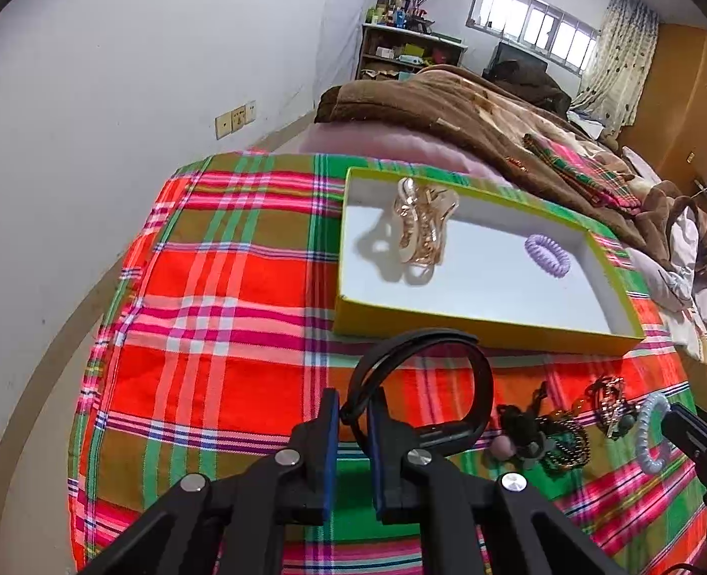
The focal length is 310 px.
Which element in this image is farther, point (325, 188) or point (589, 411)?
point (325, 188)

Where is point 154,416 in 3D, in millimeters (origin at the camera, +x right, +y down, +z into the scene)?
(-106, 66, 129)

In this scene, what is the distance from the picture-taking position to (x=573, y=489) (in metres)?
0.129

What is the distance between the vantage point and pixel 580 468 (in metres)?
0.138

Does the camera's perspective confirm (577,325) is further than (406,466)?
Yes

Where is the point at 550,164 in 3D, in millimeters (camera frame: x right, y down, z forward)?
(488, -320, 615)

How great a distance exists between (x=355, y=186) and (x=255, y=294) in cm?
13.7

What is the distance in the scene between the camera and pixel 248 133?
114.2 centimetres

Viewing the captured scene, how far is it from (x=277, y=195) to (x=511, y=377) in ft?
0.786

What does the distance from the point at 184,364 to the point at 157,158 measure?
2.931ft

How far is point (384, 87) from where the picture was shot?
1.596 feet

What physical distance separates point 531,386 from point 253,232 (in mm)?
232

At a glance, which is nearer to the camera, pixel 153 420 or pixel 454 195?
pixel 153 420

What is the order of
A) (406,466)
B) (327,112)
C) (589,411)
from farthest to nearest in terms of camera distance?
(327,112), (589,411), (406,466)

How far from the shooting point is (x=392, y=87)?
0.494m

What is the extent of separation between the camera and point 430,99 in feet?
1.651

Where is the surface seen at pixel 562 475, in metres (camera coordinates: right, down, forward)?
(0.135, 0.116, 0.136)

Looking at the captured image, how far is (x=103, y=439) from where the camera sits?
11.3cm

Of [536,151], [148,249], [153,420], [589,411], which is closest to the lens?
[153,420]

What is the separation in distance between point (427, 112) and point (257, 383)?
19.66 inches

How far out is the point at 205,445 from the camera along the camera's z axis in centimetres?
12.6

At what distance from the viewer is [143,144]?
668 millimetres

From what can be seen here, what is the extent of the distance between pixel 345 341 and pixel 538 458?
0.444ft
